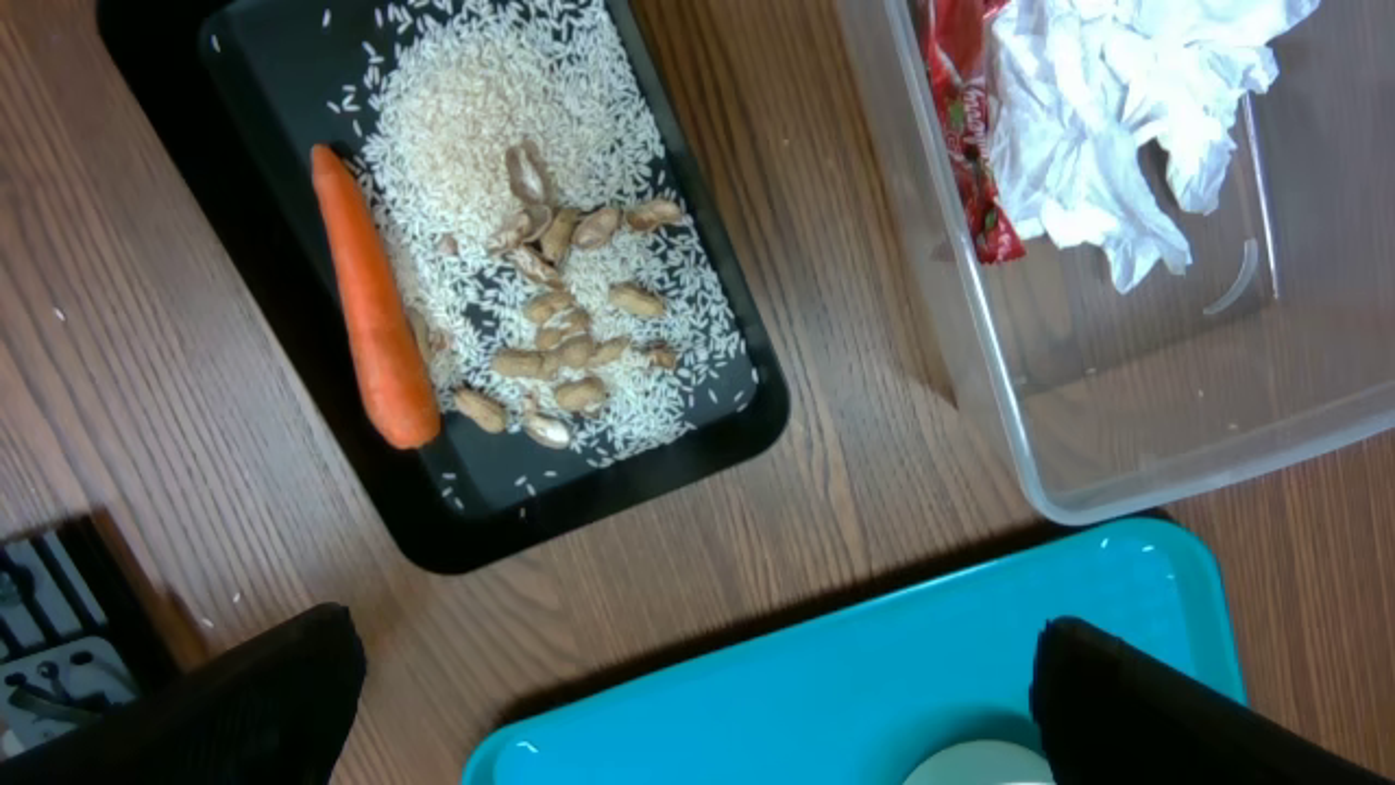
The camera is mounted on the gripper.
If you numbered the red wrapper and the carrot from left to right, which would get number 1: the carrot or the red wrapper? the carrot
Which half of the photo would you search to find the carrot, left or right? left
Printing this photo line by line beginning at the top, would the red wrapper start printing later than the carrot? no
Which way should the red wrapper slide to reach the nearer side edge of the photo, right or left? right
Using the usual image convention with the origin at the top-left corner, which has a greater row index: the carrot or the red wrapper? the carrot
